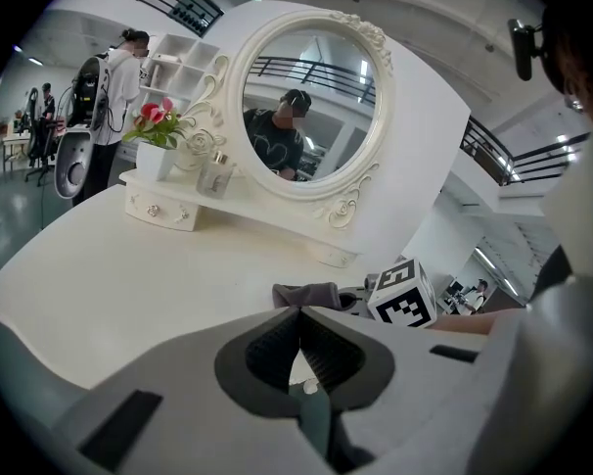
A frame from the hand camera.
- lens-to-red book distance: no red book in this image
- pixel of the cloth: x=309, y=294
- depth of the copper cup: no copper cup in view
